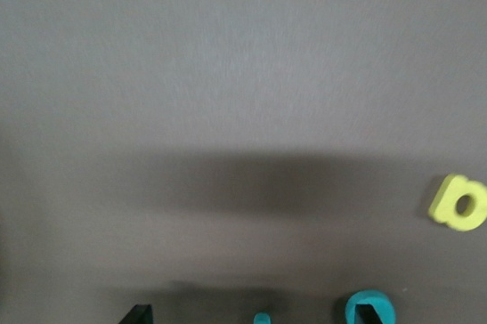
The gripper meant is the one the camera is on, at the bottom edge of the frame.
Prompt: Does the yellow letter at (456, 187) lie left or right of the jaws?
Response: right

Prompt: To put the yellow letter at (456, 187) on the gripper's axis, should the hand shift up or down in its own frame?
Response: Move the gripper up.

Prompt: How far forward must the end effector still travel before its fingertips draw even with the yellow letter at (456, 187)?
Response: About 0.8 centimetres along the axis.

